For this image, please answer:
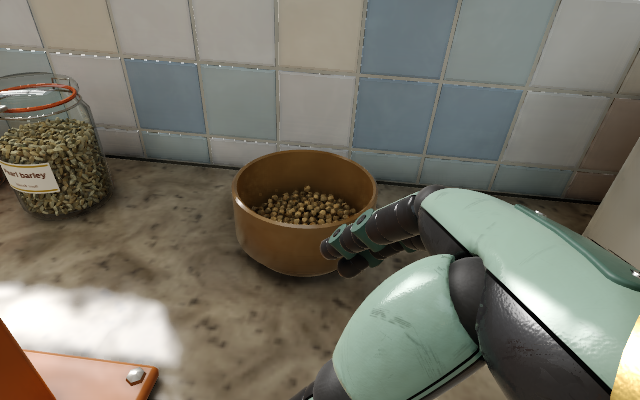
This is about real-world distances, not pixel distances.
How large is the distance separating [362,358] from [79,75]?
56.7 cm

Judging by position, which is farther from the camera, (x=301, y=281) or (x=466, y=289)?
(x=301, y=281)

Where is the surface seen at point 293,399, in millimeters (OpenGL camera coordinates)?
(-7, -51, -94)

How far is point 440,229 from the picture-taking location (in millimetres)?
93

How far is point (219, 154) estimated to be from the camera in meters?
0.538

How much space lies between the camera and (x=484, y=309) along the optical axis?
0.219ft

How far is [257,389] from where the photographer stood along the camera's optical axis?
0.277 meters

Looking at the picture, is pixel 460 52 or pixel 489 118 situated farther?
pixel 489 118

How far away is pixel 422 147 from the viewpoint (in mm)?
498

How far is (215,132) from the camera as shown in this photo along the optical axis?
518 millimetres

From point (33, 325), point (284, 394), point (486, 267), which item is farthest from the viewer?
point (33, 325)

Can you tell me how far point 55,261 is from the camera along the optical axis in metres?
0.374

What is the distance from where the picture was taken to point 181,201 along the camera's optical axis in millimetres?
470

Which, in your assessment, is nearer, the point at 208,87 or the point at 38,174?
the point at 38,174

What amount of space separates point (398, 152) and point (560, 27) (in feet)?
0.736

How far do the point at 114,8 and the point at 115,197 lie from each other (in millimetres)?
229

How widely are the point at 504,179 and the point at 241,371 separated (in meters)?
0.422

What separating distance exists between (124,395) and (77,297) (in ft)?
0.420

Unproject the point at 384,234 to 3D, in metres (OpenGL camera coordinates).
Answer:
(0.024, -0.013, -0.139)

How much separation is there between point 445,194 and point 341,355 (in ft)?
0.173

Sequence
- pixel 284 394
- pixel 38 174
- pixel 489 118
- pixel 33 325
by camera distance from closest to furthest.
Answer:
pixel 284 394 < pixel 33 325 < pixel 38 174 < pixel 489 118

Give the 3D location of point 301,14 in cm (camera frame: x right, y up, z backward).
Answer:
(-2.1, 21.3, -42.3)

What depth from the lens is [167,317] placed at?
32.5 centimetres
